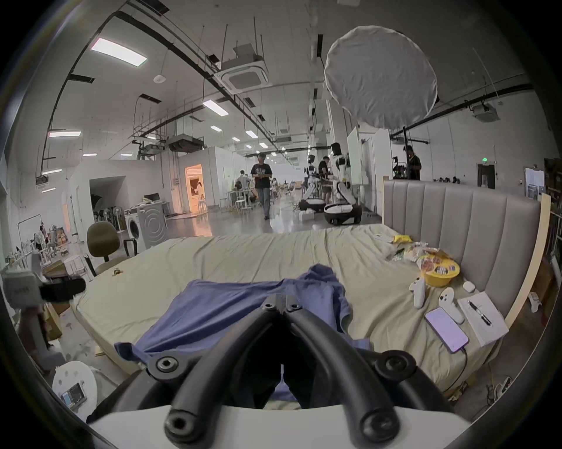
[INFO] depth to the spot at pixel (186, 188): 697 centimetres
[INFO] real distance the spot at pixel (259, 214) to the spot at pixel (371, 324): 485 centimetres
[INFO] the spot at pixel (371, 324) depth value: 35 centimetres
[INFO] the spot at pixel (201, 95) distance from viewpoint: 482 centimetres
[INFO] the spot at pixel (389, 103) z-depth: 81 centimetres
[INFO] the spot at pixel (197, 95) observed depth: 475 centimetres
[INFO] the spot at pixel (170, 101) depth value: 459 centimetres
